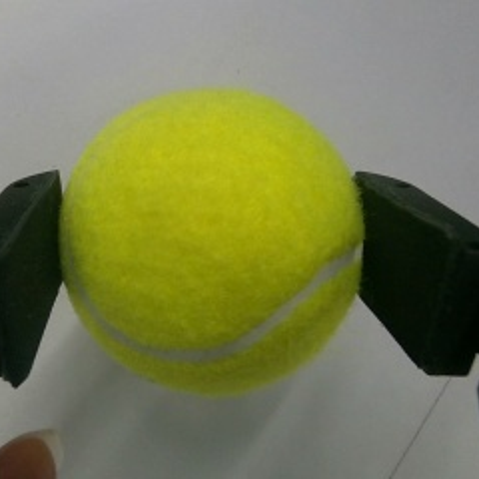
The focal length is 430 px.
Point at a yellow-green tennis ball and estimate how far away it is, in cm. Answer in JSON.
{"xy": [210, 220], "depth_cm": 6.2}
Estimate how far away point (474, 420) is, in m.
0.146
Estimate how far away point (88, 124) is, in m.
0.174
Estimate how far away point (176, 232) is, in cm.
6.2
